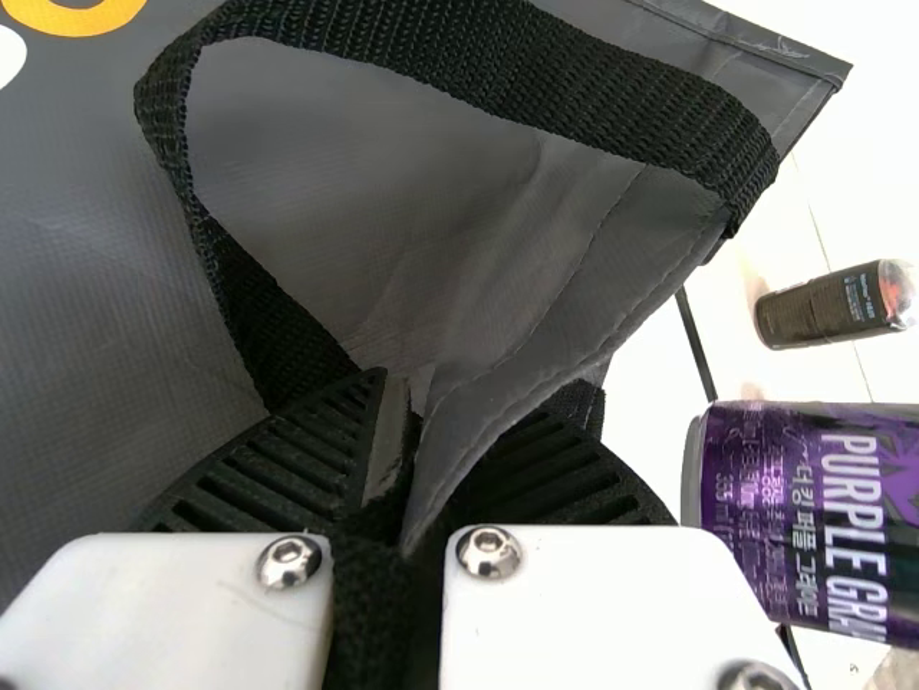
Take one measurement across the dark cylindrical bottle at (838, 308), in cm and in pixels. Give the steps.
Real size ≈ 6.1 cm
Edges: (831, 273), (844, 339)
Apparent size = √((844 − 831)² + (339 − 273)²) = 67 px
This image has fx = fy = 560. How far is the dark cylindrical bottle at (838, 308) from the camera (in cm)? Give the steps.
Distance = focal length × real size ÷ apparent size = 560 × 6.1 ÷ 67 = 51.0 cm
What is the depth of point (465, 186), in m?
0.230
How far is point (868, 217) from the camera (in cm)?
63.6
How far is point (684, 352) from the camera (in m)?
0.493
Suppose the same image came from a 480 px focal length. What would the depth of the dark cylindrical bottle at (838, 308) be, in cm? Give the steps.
Distance = focal length × real size ÷ apparent size = 480 × 6.1 ÷ 67 = 43.7 cm
